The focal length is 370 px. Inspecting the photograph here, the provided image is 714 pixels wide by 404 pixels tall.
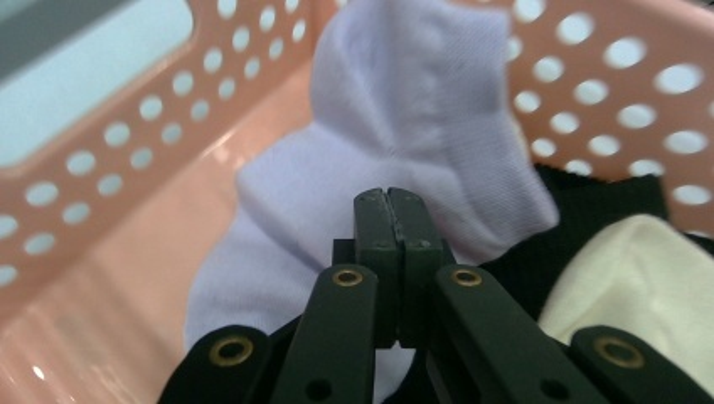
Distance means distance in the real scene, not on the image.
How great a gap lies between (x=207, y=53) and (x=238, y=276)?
8.5 cm

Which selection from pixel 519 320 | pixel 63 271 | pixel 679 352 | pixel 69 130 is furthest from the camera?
pixel 63 271

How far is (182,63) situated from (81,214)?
6.7 cm

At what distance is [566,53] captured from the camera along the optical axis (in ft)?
0.37

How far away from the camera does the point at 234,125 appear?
0.560ft

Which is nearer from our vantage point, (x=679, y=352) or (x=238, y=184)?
(x=679, y=352)

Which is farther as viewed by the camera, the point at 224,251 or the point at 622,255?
the point at 224,251

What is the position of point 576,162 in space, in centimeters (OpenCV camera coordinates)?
(8.2, -1.5, 13.6)

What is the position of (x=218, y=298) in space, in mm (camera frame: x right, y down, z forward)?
(-46, 33, 123)

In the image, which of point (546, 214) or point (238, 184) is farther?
point (238, 184)

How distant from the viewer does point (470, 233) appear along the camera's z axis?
113 millimetres

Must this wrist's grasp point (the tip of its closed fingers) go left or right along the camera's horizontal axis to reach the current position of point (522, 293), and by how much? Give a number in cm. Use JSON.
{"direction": "right", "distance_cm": 3.9}

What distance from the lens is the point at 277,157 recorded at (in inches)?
5.93

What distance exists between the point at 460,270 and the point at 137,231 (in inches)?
5.33

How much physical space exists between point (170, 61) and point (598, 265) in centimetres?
15.0

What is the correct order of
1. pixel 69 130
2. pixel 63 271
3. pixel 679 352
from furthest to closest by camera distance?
pixel 63 271 > pixel 69 130 > pixel 679 352

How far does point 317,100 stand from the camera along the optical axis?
0.15m

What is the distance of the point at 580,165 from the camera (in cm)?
13.6

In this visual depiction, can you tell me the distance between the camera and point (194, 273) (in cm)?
14.4

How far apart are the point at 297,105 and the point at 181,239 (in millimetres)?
82

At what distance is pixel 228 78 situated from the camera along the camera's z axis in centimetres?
15.3

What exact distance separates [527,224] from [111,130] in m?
0.14

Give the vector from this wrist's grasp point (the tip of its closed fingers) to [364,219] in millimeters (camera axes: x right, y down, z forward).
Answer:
(-7, -2, -21)

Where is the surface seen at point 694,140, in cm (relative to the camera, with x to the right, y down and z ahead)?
(9.8, -1.8, 10.6)

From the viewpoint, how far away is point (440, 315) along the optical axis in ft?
0.23

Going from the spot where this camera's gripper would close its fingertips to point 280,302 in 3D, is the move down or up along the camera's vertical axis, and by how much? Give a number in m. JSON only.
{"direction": "down", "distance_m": 0.026}

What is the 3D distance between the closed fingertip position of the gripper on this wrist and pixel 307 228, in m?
0.03
